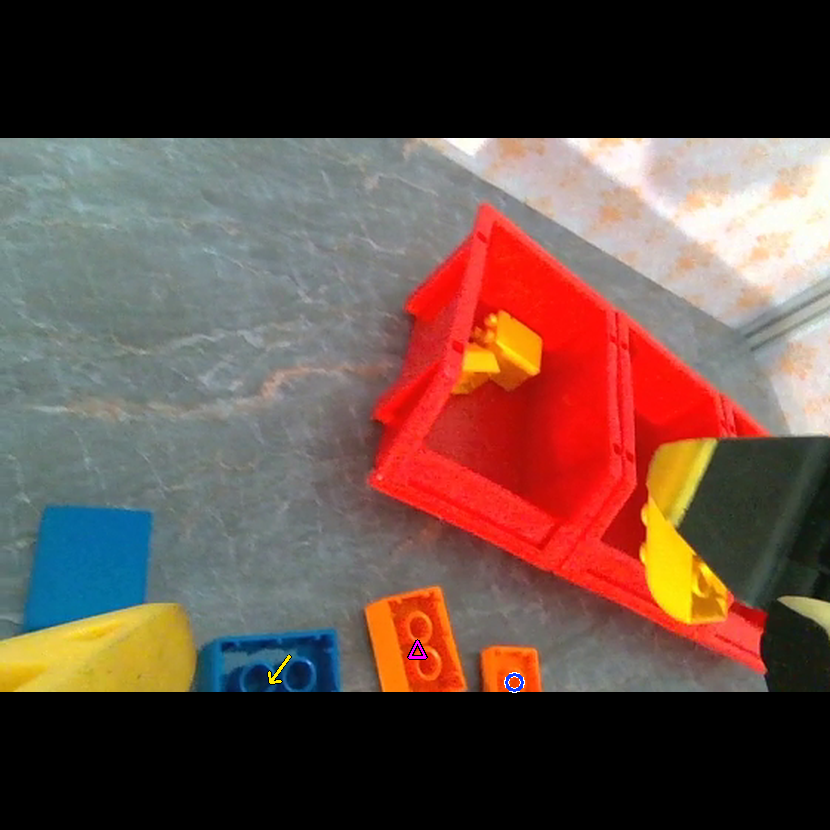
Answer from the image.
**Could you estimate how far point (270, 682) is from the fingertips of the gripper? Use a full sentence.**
Point (270, 682) is located 15.7 cm from the end effector's fingertips.

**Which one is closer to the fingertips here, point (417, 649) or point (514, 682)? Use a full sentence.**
The jaws are nearer to one of point (417, 649) and point (514, 682), namely point (417, 649).

